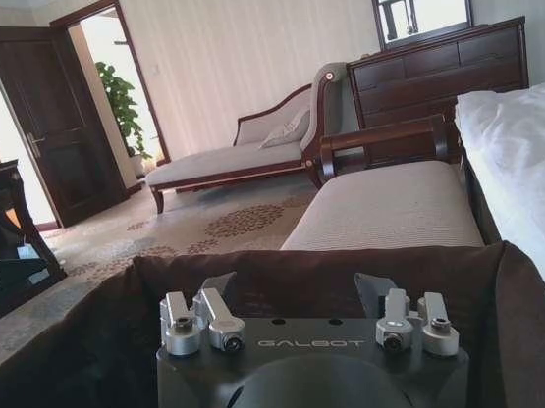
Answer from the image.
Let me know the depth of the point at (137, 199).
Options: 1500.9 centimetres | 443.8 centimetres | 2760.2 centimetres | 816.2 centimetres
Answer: 443.8 centimetres
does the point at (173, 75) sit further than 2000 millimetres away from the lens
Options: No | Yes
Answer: Yes
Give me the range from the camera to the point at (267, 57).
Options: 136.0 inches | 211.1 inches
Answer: 136.0 inches
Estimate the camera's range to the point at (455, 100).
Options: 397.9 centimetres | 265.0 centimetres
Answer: 265.0 centimetres
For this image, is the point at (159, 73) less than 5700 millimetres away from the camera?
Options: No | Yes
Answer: Yes
